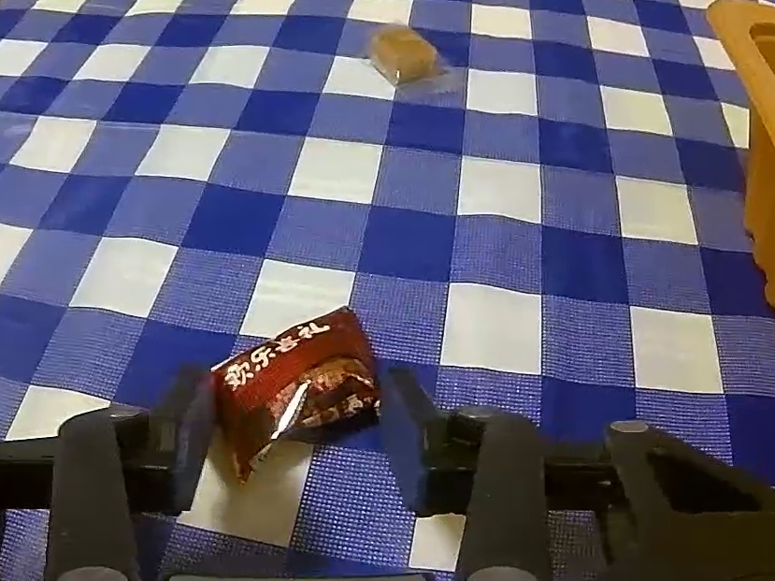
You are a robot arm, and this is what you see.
[request] The red wrapped snack doesn't move, so does the small tan wrapped candy have to travel farther from the camera or closer to the camera to get to it?
[reply] closer
[request] Is the small tan wrapped candy narrow enough for a 40 millimetres grip? True or false?
[reply] true
[request] The red wrapped snack stays where it is. Does the small tan wrapped candy need to move up or down in the image to get there?
[reply] down
